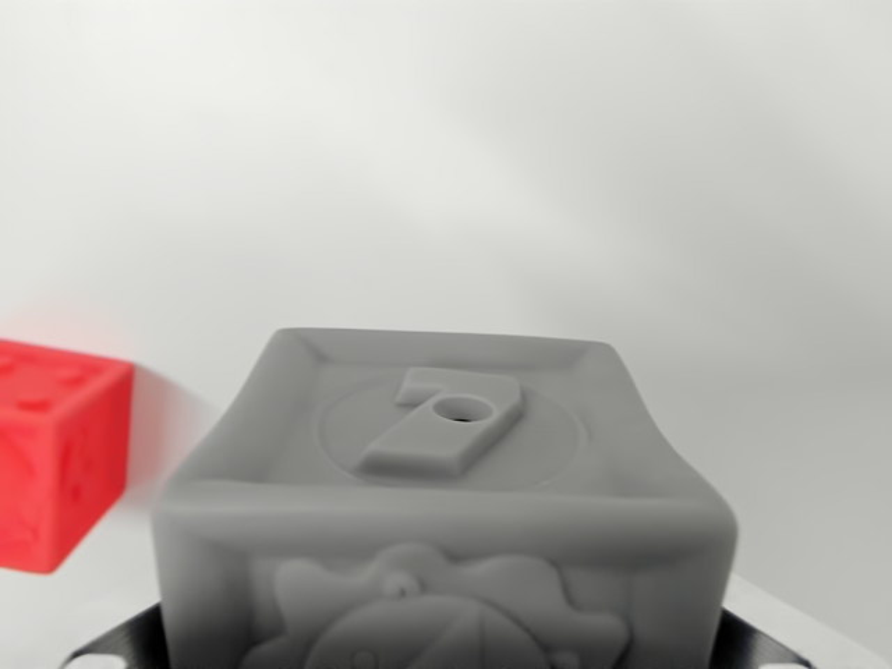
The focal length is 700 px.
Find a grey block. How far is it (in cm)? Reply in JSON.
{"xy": [441, 470], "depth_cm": 7.8}
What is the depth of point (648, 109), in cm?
23.2
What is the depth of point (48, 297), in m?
0.248
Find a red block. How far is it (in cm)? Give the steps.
Location: (63, 400)
Edges: (66, 351), (66, 555)
Size in pixels = 555 - 351 = 204 px
Actual size ≈ 6.9 cm
Depth = focal length · actual size / size in pixels = 700 · 6.9 / 204 = 23.7 cm
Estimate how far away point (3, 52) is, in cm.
22.6
